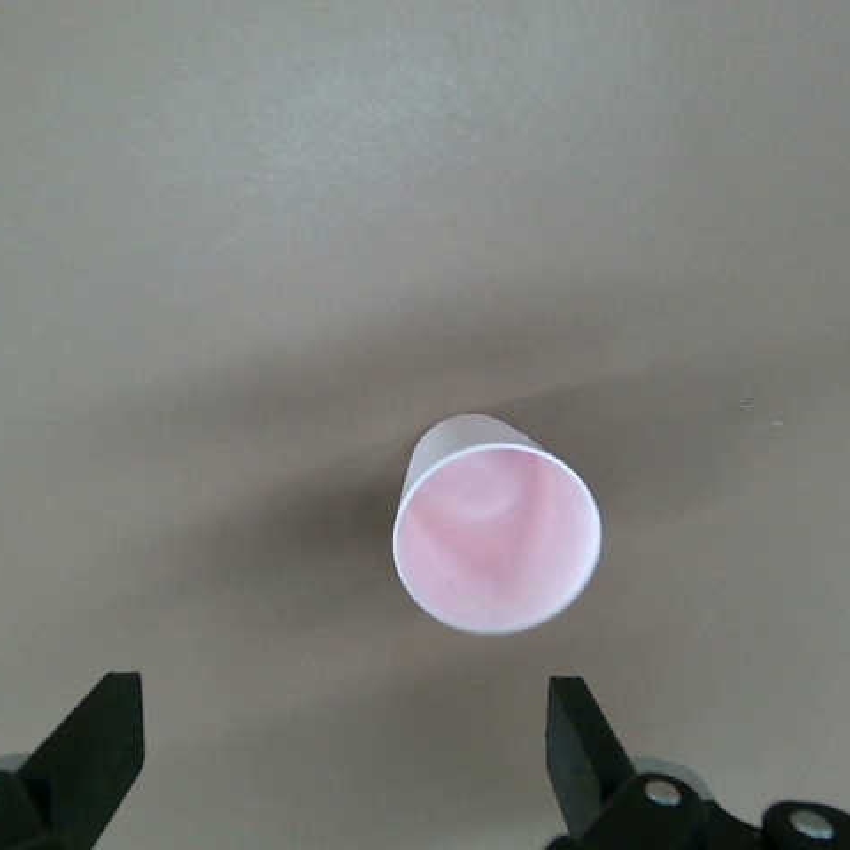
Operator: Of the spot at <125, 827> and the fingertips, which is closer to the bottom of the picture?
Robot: the spot at <125, 827>
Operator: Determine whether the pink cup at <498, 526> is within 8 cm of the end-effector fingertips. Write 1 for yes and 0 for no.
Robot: 0
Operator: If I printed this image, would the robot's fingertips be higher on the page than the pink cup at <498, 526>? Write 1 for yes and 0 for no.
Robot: 0
